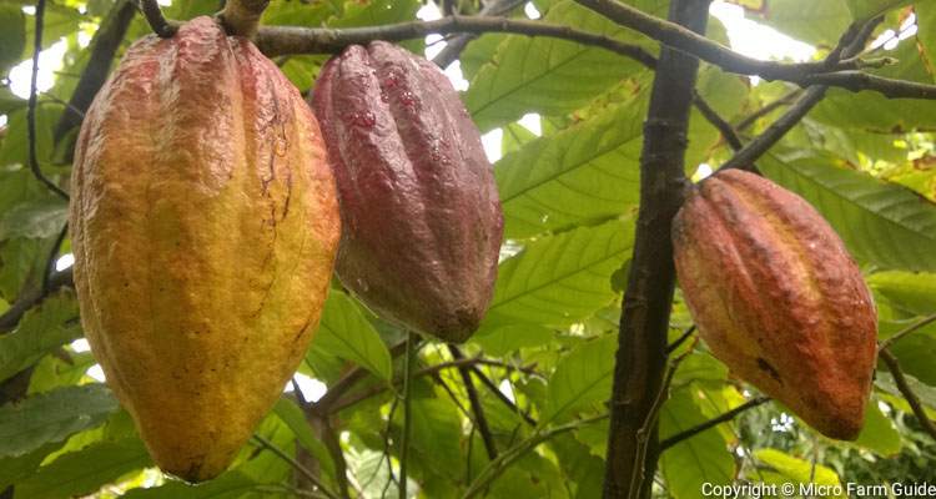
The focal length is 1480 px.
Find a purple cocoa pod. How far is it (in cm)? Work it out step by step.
Location: (409, 191)
Endpoints: (370, 44), (452, 341)
Apparent size = √((452 - 370)² + (341 - 44)²) = 308 px
Actual size ≈ 15.2 cm
Depth = focal length · actual size / apparent size = 1480 · 15.2 / 308 = 73.0 cm
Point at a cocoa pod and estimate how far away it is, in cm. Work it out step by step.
Location: (201, 238)
Endpoints: (197, 478), (201, 18)
Apparent size = √((201 - 197)² + (478 - 18)²) = 460 px
Actual size ≈ 20.0 cm
Depth = focal length · actual size / apparent size = 1480 · 20.0 / 460 = 64.3 cm
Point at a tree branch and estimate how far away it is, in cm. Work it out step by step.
Location: (418, 30)
Endpoints: (257, 38), (643, 49)
Apparent size = √((643 - 257)² + (49 - 38)²) = 386 px
Actual size ≈ 21.8 cm
Depth = focal length · actual size / apparent size = 1480 · 21.8 / 386 = 83.6 cm
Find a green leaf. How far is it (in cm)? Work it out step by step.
Location: (560, 277)
Endpoints: (482, 323), (633, 236)
Apparent size = √((633 - 482)² + (323 - 236)²) = 174 px
Actual size ≈ 13.8 cm
Depth = focal length · actual size / apparent size = 1480 · 13.8 / 174 = 117.4 cm
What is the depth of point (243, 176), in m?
0.656
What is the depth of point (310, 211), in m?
0.671
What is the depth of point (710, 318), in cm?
83.9
